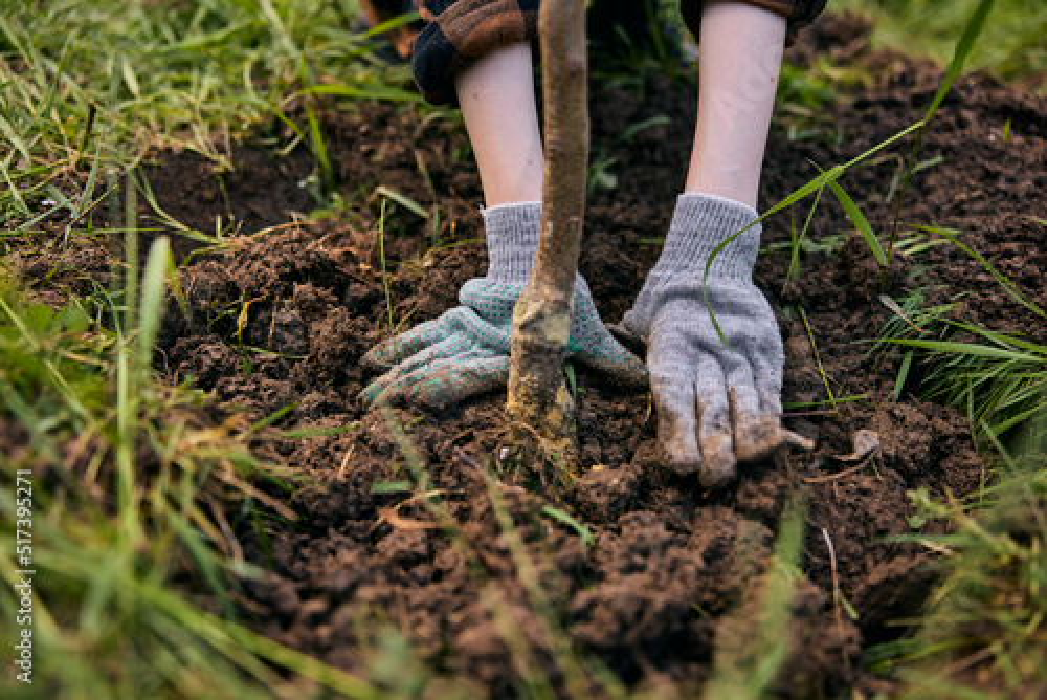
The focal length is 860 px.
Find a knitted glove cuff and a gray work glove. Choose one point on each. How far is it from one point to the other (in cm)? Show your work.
Knitted glove cuff: at (710, 233), depth ≈ 64.0 cm
Gray work glove: at (696, 355), depth ≈ 60.5 cm
Gap in the image plane ≈ 9.2 cm
Depth gap = 64.0 - 60.5 = 3.5 cm
Straight-line distance = √(gap in the image plane² + depth gap²) = √(9.2² + 3.5²) = 9.8 cm
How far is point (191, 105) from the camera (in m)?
0.829
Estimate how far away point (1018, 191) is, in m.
0.730
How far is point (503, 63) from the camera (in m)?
0.663
